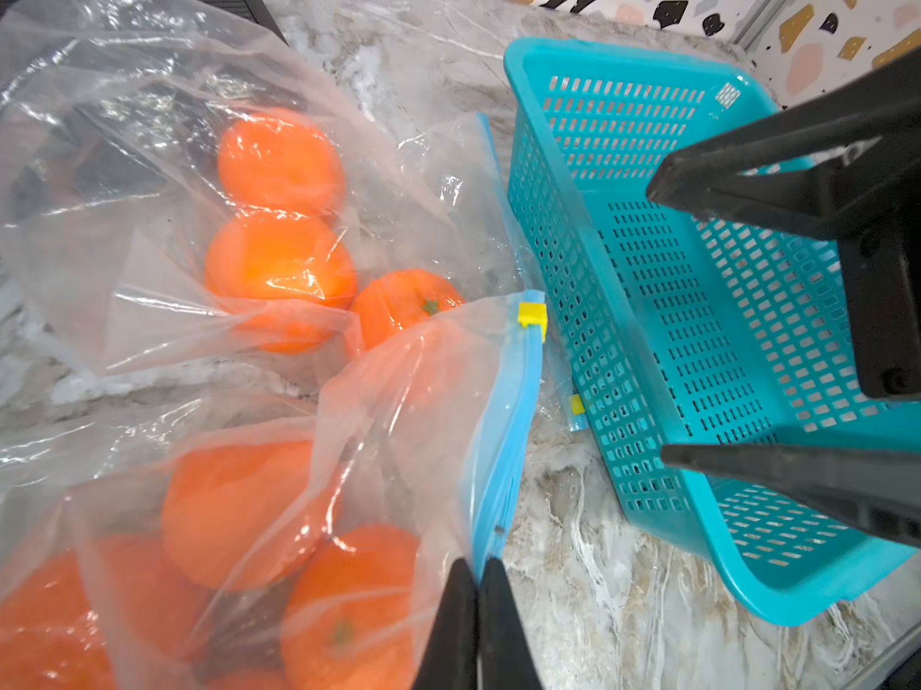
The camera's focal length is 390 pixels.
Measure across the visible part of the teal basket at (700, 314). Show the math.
True size: about 35.1 cm
Edge pixels: (558, 41), (852, 598)
Apparent size = sqrt((852 - 558)^2 + (598 - 41)^2) = 630 px
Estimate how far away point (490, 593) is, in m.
0.080
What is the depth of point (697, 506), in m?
0.172
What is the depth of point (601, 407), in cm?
26.2
